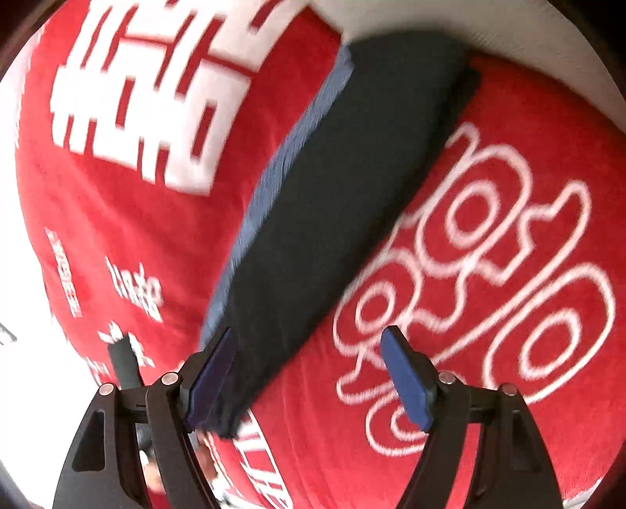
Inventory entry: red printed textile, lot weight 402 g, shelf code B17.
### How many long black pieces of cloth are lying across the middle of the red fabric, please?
One

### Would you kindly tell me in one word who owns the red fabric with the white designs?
Unknown

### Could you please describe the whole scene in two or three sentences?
Red fabric with white characters and a white outlined cartoon-like design fills most of the view, and a long black piece of cloth with a blue-grey edge lies across it. Black gripper parts with blue pads reach in from the bottom of the photo. A pale textured surface shows at the top right, and the left edge is very bright.

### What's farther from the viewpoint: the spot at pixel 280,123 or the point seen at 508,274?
the spot at pixel 280,123

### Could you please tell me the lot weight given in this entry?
402 g

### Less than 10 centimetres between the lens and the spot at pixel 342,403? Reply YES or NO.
NO

